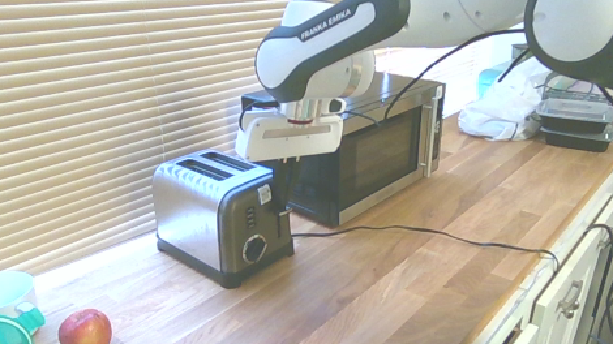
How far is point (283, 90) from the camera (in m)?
0.699
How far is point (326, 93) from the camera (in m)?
0.739
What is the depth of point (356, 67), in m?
0.740
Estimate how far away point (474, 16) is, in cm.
54.8
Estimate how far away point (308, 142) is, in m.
0.909
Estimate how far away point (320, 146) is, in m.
0.930
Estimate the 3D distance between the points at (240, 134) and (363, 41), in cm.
30.6
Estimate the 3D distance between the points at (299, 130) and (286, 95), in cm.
18.3
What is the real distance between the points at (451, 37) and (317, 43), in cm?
16.1
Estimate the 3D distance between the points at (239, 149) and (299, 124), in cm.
10.6
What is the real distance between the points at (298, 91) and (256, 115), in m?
0.145
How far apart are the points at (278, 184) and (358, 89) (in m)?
0.244
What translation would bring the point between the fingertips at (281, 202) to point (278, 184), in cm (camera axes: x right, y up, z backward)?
-0.2, 3.1, 3.1
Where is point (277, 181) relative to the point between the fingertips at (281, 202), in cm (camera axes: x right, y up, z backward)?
-0.4, 3.6, 3.0
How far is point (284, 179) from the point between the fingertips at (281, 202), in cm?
5.5
